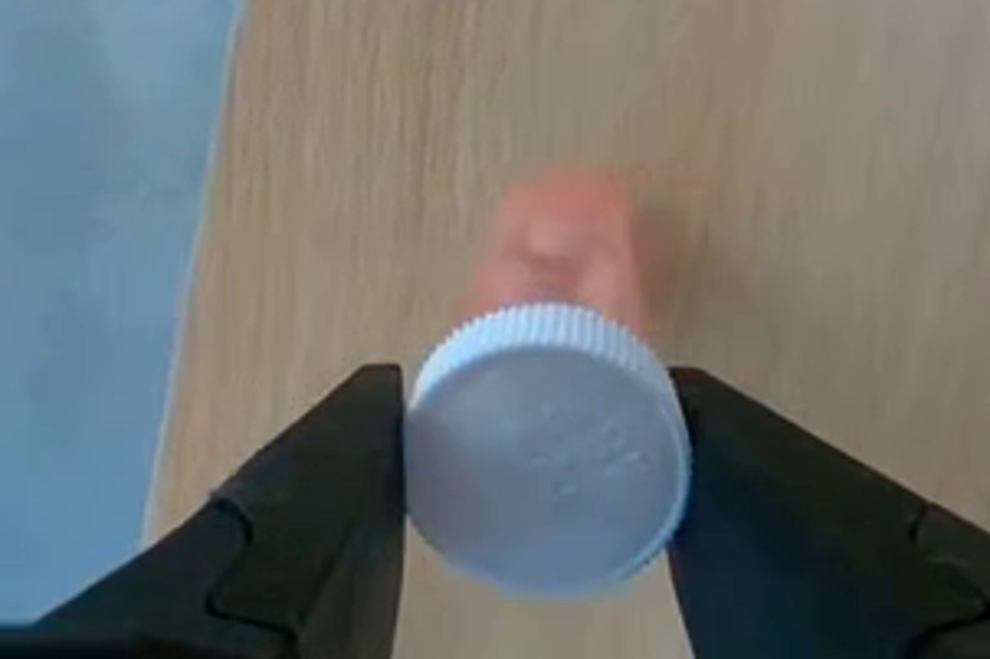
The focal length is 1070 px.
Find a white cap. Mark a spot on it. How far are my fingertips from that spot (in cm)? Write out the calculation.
Where the fingertips would meet: pixel (551, 421), depth ~ 11.0 cm
White cap: pixel (545, 421), depth ~ 9.0 cm
Forward = object depth - fingertip depth = 9.0 - 11.0 = -2.0 cm
Right of the fingertips ~ -0.2 cm
Down from the fingertips ~ -0.3 cm
Total distance = sqrt(forward**2 + right**2 + down**2) = sqrt((-2.0)**2 + (-0.2)**2 + (-0.3)**2) = 2.0 cm
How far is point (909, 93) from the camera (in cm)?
14.0
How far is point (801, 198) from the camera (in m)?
0.143
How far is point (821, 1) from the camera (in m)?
0.143
